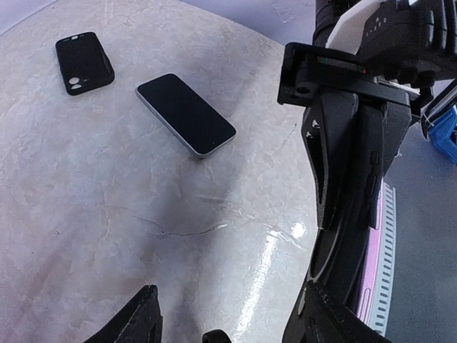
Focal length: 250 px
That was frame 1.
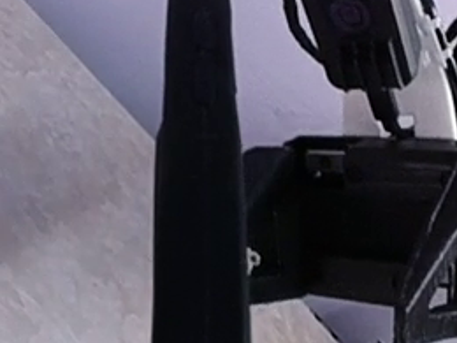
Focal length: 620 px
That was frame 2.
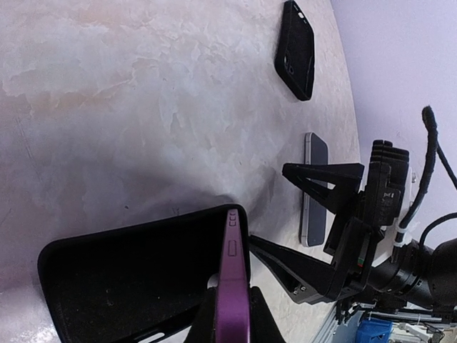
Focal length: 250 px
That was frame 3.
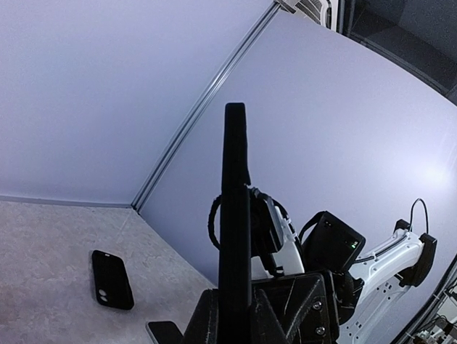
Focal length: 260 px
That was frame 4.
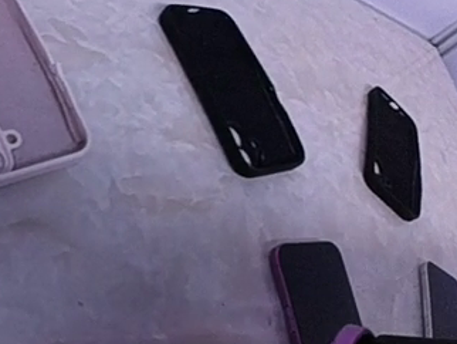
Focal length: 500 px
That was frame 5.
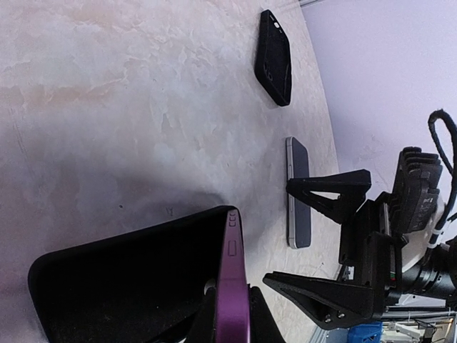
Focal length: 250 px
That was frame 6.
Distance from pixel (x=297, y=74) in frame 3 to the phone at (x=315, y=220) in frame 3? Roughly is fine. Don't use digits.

Nineteen centimetres

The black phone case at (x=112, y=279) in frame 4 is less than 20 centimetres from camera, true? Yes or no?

No

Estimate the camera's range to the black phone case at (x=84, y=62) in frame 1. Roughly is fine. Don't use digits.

Thirty-two centimetres

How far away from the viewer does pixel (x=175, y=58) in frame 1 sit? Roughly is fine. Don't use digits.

Thirty-nine centimetres

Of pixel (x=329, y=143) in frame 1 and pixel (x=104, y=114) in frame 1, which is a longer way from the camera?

Pixel (x=104, y=114) in frame 1

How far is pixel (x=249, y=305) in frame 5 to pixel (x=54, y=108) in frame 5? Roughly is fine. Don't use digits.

Seventeen centimetres

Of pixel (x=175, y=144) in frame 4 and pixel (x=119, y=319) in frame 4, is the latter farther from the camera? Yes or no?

No

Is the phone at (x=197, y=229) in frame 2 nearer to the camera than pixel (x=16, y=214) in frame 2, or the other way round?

The phone at (x=197, y=229) in frame 2

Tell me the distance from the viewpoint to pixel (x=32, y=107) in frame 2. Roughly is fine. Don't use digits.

Fifty-four centimetres

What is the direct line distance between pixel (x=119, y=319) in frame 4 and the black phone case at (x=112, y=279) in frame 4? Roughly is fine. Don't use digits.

Ten centimetres

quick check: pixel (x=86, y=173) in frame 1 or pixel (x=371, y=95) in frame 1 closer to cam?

Pixel (x=371, y=95) in frame 1

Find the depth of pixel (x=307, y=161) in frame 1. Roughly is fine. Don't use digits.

Thirty-six centimetres

